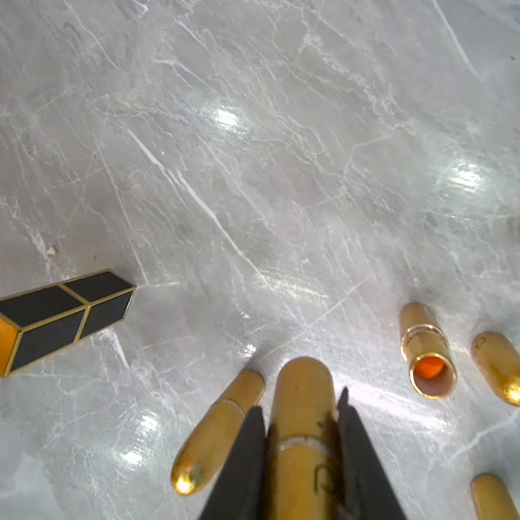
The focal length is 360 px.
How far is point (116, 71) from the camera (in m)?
0.22
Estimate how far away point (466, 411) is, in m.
0.19
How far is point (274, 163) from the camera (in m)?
0.20
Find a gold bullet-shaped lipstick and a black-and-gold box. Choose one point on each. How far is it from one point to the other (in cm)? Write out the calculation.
Gold bullet-shaped lipstick: pixel (204, 451), depth ≈ 14.9 cm
Black-and-gold box: pixel (31, 323), depth ≈ 15.8 cm
Gap across the image ≈ 9.0 cm
Depth gap = 15.8 - 14.9 = 0.9 cm
Straight-line distance = sqrt(gap across the image^2 + depth gap^2) = sqrt(9.0^2 + 0.9^2) = 9.0 cm
